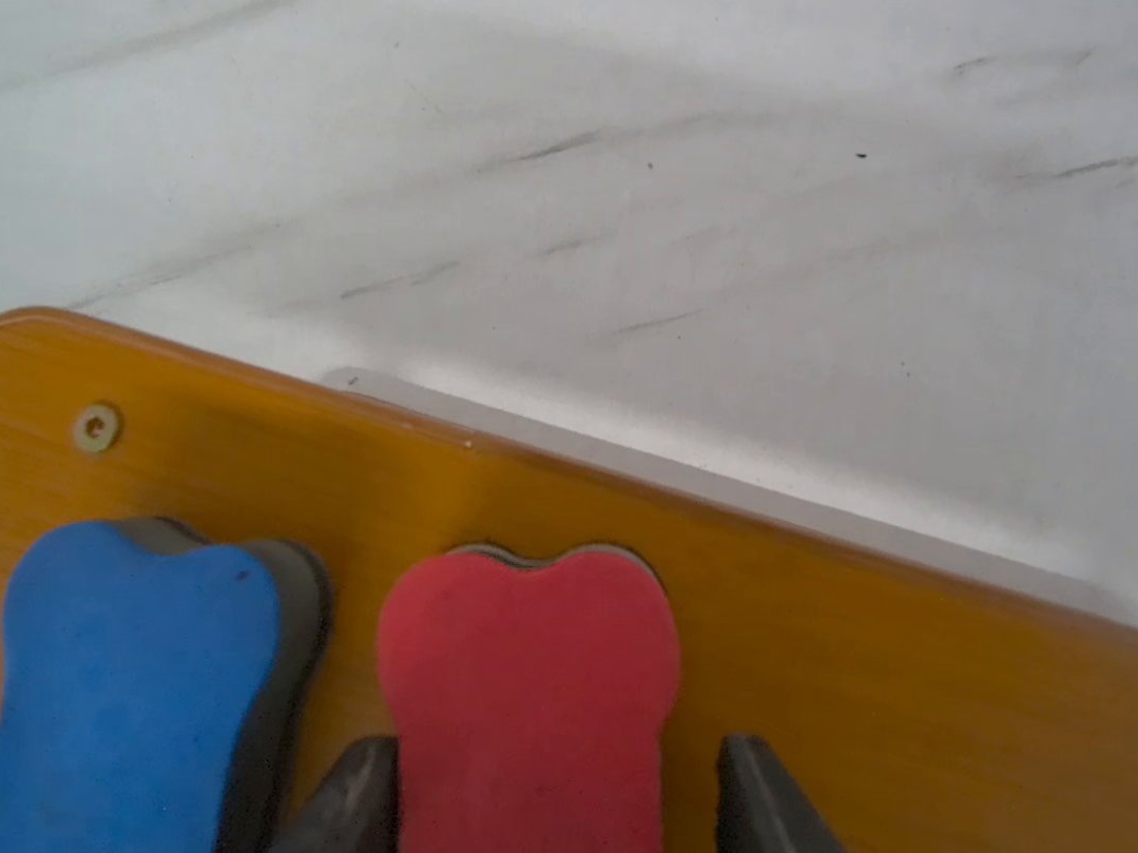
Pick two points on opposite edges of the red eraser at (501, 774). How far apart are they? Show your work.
Actual size ≈ 3.0 cm
Edge pixels: (401, 774), (661, 774)
Size in the image = 661 - 401 = 260 px
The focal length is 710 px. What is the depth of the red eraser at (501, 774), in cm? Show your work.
Distance = focal length * actual size / size in the image = 710 * 3.0 / 260 = 8.2 cm
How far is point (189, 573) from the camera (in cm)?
9.4
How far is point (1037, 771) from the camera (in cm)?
10.3
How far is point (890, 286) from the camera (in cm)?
25.9
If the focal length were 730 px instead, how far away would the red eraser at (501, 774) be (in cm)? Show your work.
Distance = focal length * actual size / size in the image = 730 * 3.0 / 260 = 8.4 cm
